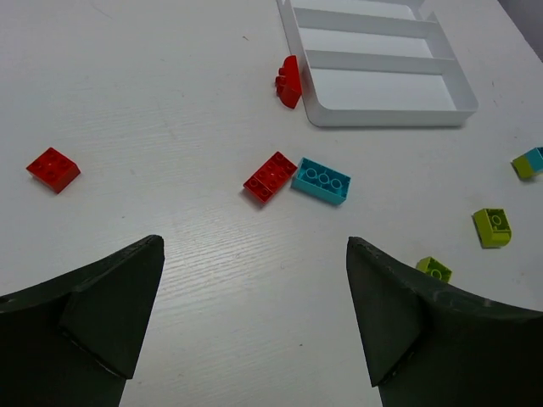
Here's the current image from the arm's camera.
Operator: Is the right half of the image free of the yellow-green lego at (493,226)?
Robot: No.
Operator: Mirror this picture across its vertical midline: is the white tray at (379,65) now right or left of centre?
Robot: Left.
